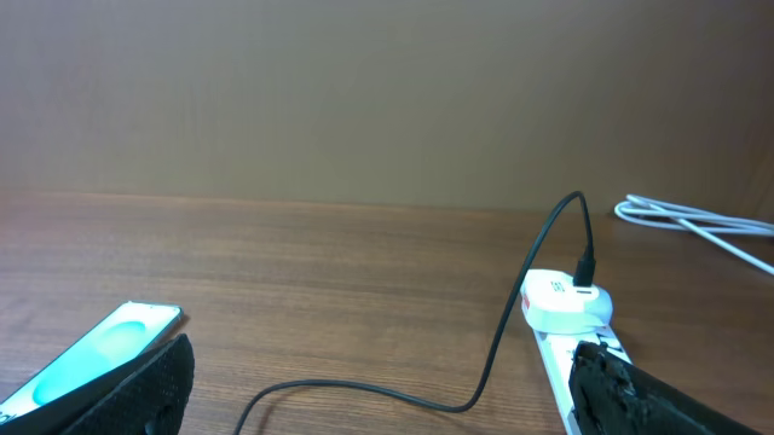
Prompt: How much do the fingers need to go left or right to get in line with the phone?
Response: Left: 9.1 in

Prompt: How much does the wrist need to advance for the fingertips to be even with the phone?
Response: Approx. 8.5 in

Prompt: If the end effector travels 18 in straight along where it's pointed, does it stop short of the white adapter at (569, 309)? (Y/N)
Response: N

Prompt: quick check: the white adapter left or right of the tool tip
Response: Right

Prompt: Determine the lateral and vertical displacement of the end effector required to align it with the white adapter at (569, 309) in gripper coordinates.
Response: Right: 6.0 in, then down: 5.3 in

